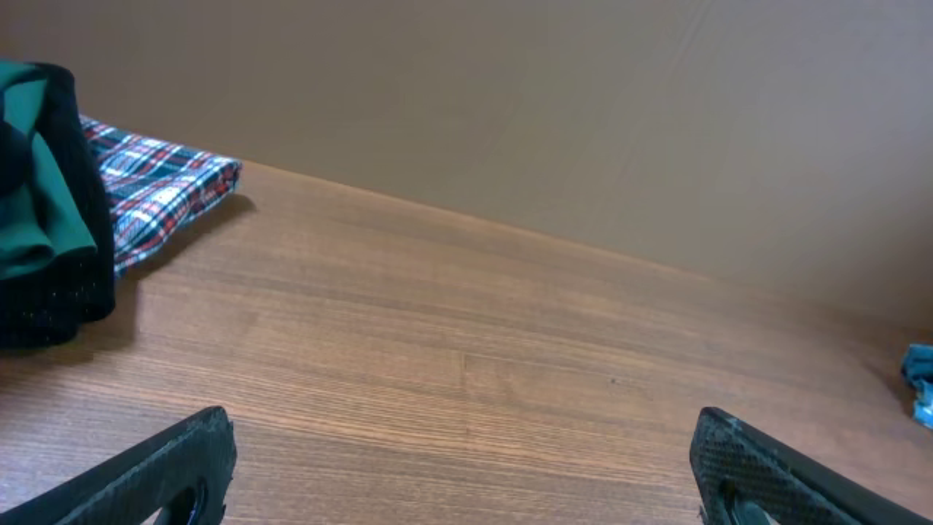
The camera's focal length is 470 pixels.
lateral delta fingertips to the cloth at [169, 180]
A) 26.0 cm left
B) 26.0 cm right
A) 26.0 cm left
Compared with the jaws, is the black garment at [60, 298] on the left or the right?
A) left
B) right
A) left
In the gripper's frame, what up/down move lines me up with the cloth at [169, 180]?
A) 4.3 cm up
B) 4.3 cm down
B) 4.3 cm down
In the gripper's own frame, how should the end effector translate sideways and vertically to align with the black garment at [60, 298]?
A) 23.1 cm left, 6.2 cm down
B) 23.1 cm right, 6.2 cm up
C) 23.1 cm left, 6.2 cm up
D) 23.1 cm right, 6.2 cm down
A) 23.1 cm left, 6.2 cm down
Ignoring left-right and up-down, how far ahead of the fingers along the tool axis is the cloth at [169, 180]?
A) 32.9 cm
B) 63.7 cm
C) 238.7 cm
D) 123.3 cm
A) 32.9 cm
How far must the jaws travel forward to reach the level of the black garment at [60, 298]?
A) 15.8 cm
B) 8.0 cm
A) 15.8 cm
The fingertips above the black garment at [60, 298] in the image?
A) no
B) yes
A) no
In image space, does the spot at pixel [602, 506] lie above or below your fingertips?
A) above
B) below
B) below
